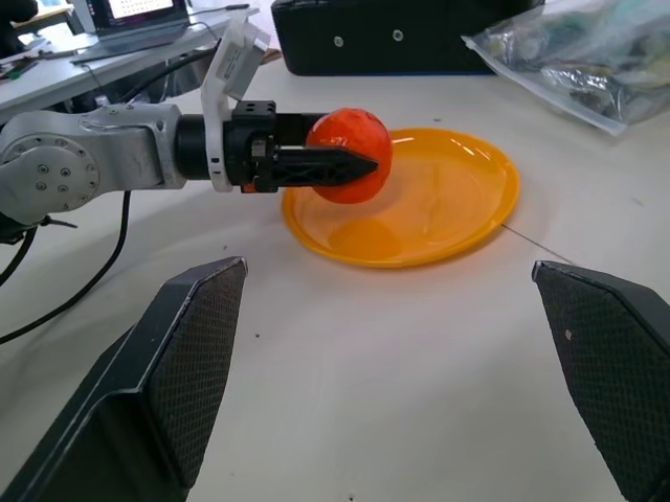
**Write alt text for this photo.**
A robot arm grips a round red object over an orange plate on a white table, with two dark gripper fingers in the foreground.

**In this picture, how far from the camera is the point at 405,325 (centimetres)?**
About 26.1 centimetres

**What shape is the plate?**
Round, with a raised rim

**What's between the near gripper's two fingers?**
Nothing, just empty table

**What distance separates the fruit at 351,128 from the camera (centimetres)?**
About 31.6 centimetres

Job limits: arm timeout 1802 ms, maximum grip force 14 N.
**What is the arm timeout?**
The arm timeout is 1802 ms.

